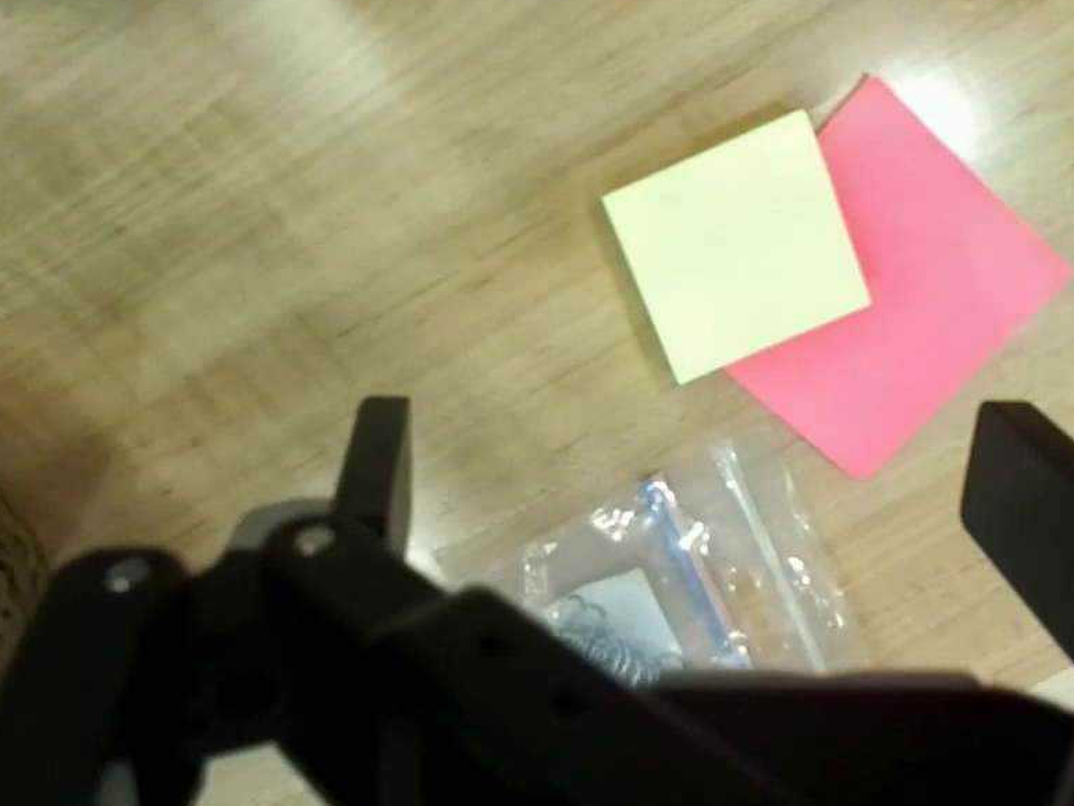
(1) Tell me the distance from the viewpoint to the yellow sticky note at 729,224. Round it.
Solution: 25cm
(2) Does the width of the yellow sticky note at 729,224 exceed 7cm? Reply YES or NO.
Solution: NO
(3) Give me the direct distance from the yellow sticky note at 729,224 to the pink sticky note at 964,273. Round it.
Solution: 7cm
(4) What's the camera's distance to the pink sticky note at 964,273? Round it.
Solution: 26cm
